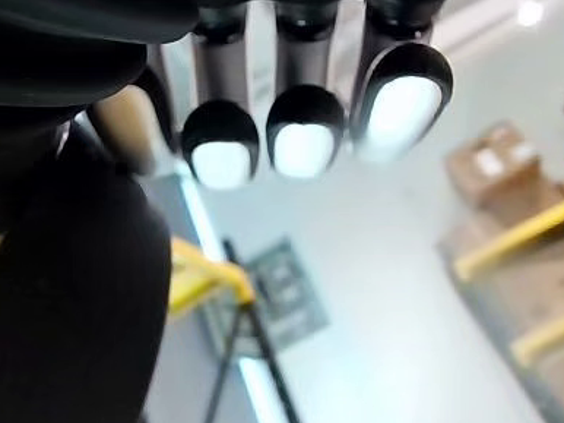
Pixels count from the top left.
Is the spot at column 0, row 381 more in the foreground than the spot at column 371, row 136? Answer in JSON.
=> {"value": true}
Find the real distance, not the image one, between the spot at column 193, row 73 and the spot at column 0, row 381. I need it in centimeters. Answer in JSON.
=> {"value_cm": 7.8}
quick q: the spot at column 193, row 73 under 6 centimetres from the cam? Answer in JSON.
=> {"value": false}
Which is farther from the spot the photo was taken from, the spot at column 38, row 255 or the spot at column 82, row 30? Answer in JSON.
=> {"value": "spot at column 38, row 255"}
